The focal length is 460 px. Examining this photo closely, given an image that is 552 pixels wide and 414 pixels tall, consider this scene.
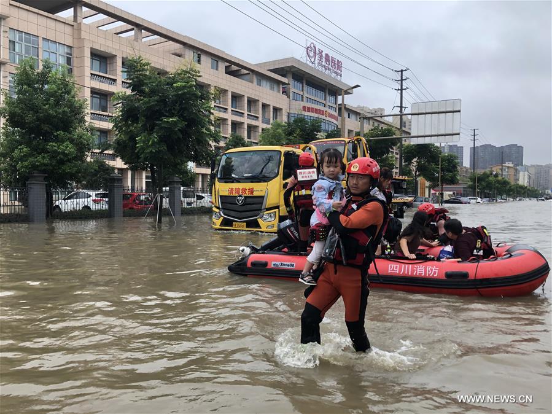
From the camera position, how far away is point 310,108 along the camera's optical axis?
215 ft

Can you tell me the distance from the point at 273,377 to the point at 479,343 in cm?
225

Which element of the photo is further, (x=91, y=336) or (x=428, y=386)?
(x=91, y=336)

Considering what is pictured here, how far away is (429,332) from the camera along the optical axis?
4980mm

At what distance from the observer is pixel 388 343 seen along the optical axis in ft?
15.0

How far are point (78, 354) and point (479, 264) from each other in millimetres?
5261

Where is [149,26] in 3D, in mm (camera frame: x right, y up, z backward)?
(-11868, 16909, -43281)

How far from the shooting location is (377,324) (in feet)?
17.3

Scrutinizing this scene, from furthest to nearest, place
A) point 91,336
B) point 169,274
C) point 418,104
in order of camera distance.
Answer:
1. point 418,104
2. point 169,274
3. point 91,336

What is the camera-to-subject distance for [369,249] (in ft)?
12.0

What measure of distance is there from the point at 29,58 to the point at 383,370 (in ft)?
69.4

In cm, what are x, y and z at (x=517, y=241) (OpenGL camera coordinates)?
(728, -104, -1389)

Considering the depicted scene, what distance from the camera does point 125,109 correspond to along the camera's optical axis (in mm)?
19219

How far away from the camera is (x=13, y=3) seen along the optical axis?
33.7 metres

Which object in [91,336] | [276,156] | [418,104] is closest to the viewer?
[91,336]

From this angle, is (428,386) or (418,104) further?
(418,104)

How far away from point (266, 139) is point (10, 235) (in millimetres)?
20495

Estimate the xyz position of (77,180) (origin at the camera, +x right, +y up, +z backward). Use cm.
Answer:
(-907, 122, -2103)

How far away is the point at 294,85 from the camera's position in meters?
67.2

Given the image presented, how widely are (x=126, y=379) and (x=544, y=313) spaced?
5128mm

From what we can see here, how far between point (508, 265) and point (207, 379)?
473 cm

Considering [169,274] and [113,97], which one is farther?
[113,97]

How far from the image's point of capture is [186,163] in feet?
75.5
